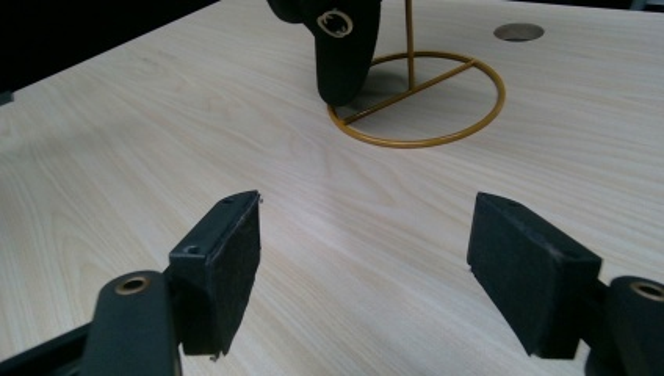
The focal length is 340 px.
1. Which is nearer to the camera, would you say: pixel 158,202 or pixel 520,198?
pixel 520,198
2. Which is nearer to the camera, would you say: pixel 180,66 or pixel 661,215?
pixel 661,215
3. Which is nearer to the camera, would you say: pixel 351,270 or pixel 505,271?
pixel 505,271
